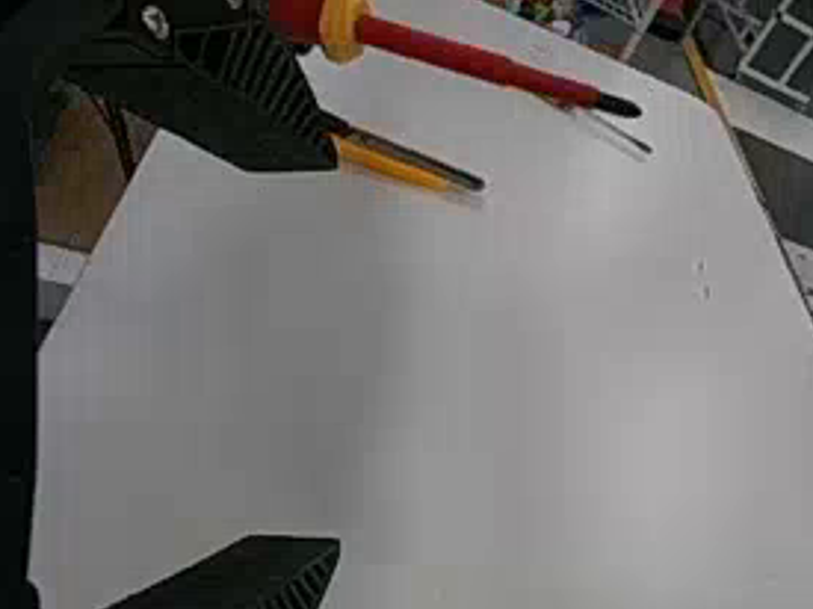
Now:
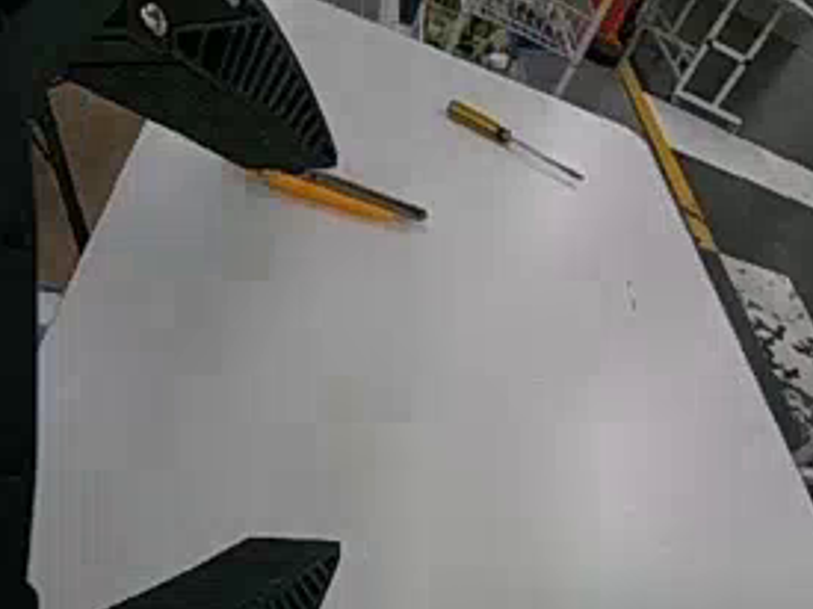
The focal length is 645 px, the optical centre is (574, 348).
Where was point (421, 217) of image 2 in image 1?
[479, 187]
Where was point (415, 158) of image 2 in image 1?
[475, 124]
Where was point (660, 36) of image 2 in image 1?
[727, 10]
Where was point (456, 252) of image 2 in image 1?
[517, 228]
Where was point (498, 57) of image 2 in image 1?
[560, 25]
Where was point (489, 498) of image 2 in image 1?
[548, 505]
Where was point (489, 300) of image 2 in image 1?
[551, 281]
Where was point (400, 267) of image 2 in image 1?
[456, 242]
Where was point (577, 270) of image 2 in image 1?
[646, 251]
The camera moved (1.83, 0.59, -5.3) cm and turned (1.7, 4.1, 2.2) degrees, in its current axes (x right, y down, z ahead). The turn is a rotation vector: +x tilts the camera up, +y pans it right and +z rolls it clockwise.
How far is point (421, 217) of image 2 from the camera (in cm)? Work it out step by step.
Same point in image 1: (479, 187)
Lens distortion: small
Without the rotation = (479, 187) rotated by (-1.7, -4.1, -2.2) degrees = (426, 210)
Disparity in y = 210 - 217 = -7 px, too small to triangulate
Depth ≈ 58.3 cm
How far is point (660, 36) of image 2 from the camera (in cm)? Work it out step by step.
Same point in image 1: (727, 10)
Lens distortion: small
Without the rotation = (727, 10) rotated by (-1.7, -4.1, -2.2) degrees = (665, 34)
Disparity in x = 665 - 660 = 5 px, too small to triangulate
Depth ≈ 383.2 cm
